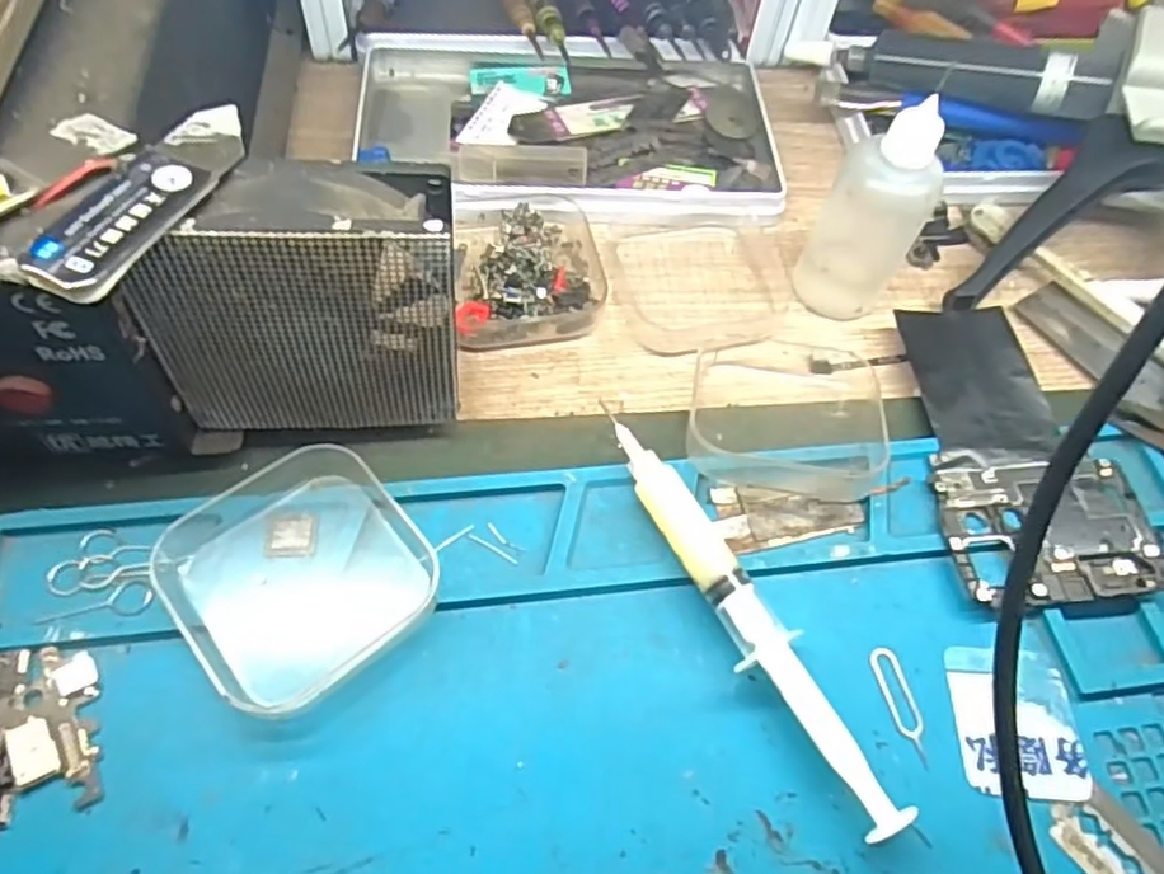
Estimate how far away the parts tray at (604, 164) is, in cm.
33.5
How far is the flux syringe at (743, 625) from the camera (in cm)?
22.4
